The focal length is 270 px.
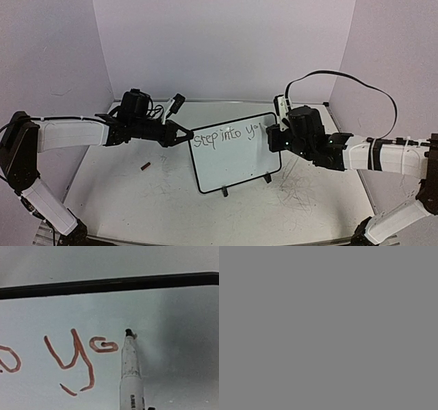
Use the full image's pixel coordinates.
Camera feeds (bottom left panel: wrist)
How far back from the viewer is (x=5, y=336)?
0.150m

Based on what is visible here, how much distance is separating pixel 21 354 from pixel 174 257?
0.321 meters

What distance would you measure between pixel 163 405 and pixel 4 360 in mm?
104

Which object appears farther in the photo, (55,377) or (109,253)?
(109,253)

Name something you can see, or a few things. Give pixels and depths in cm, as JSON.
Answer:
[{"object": "marker", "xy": [130, 370], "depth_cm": 11.5}]

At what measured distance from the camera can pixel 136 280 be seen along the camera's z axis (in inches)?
5.01

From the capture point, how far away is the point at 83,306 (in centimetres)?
13.6

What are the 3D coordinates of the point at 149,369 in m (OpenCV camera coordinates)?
(0.022, 0.024, 0.150)

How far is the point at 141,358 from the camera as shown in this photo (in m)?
0.147

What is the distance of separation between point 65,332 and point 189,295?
0.226ft

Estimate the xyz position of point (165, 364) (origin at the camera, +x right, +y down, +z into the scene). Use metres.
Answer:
(0.031, 0.021, 0.148)

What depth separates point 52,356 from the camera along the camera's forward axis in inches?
6.03

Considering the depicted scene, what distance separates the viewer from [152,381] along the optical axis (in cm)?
15.4

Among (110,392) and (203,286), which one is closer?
(203,286)

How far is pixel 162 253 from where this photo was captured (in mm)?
411

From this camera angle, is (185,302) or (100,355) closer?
(185,302)

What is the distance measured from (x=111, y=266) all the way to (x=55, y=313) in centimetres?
28.9

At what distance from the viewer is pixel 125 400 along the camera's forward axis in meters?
0.100
